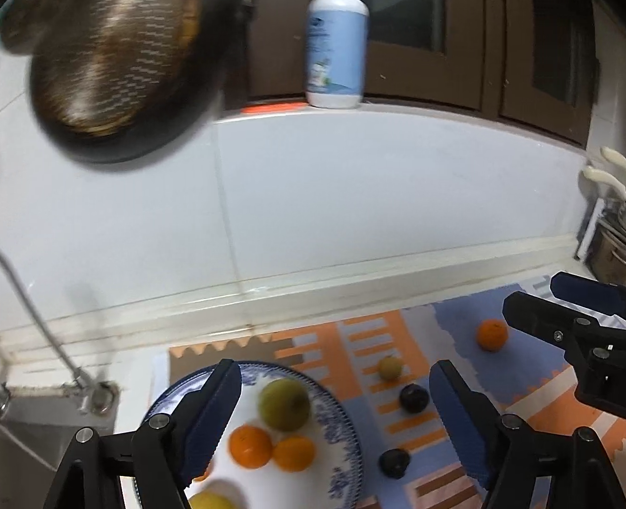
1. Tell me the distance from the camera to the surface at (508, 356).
About 28.5 cm
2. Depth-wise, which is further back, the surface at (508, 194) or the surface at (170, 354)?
The surface at (508, 194)
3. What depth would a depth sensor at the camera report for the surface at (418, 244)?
About 37.5 cm
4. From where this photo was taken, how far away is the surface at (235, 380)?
About 10.4 cm
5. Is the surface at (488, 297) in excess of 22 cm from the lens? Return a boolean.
True
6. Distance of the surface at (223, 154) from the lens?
About 26.1 cm
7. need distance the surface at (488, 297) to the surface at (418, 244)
About 14.5 cm
